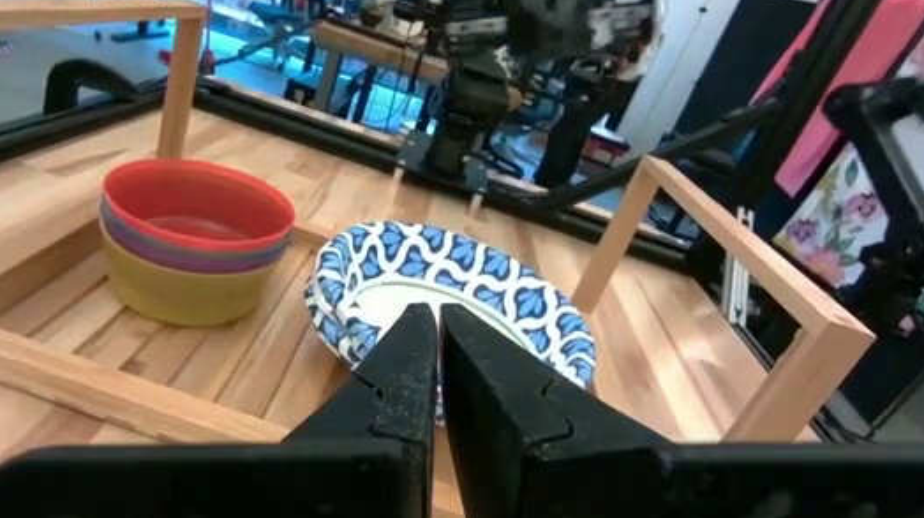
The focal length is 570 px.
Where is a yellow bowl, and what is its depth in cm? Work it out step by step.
Pixel: (186, 298)
Endpoints: (108, 269), (260, 301)
Size in the image = sqrt((260 - 108)^2 + (301 - 269)^2) = 155 px
Real size ≈ 9.5 cm
Depth = focal length * real size / size in the image = 570 * 9.5 / 155 = 34.9 cm
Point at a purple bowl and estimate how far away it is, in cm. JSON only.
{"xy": [196, 261], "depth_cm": 33.1}
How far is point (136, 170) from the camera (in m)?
0.381
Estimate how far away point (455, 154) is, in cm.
75.3
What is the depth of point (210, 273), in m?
0.339
